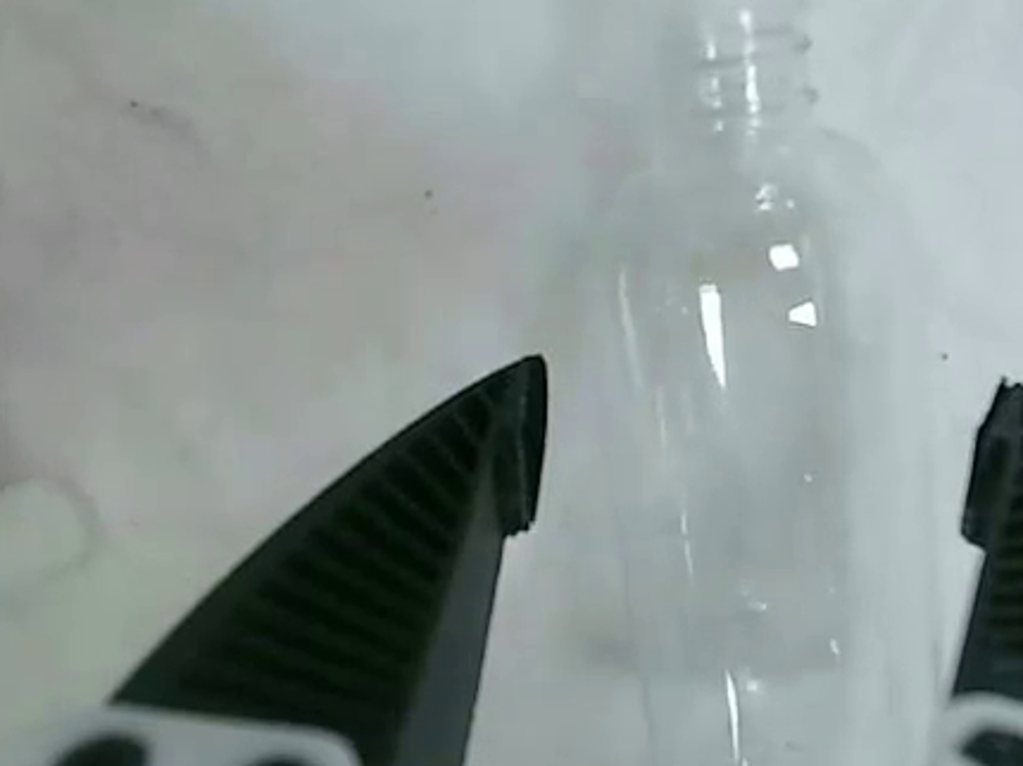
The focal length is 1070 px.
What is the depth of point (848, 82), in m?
0.153
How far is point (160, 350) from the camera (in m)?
0.172
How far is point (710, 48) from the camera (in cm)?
15.3
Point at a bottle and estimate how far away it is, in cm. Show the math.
Pixel: (748, 312)
Endpoints: (601, 446), (912, 422)
Span in the image = √((912 - 601)² + (446 - 422)²) = 312 px
True span ≈ 4.9 cm
Depth = focal length · true span / span in the image = 1070 · 4.9 / 312 = 16.8 cm
